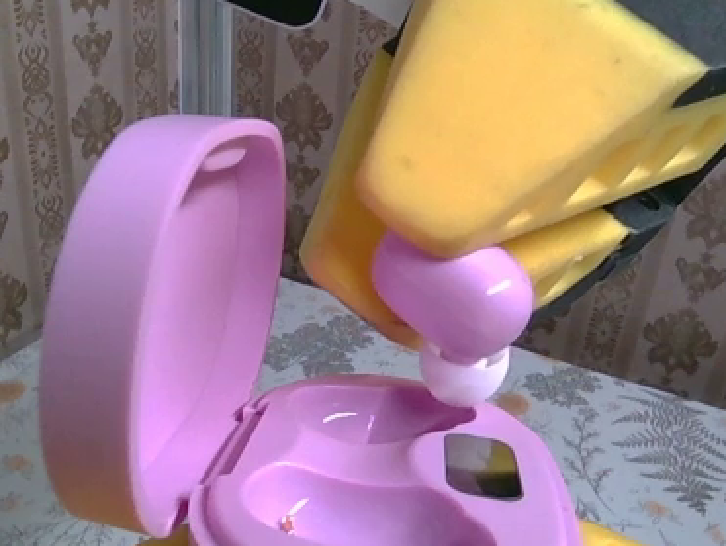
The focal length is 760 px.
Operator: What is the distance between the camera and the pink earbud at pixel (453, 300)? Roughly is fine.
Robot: The camera is 9 cm from the pink earbud at pixel (453, 300).
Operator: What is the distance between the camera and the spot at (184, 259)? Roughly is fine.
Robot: The camera is 9 cm from the spot at (184, 259).
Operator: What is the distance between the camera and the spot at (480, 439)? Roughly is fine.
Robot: The camera is 9 cm from the spot at (480, 439).
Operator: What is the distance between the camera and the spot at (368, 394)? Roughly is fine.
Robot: The camera is 10 cm from the spot at (368, 394).
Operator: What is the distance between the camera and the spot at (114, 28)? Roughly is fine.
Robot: The camera is 72 cm from the spot at (114, 28).
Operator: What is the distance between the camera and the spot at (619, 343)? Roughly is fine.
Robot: The camera is 76 cm from the spot at (619, 343).
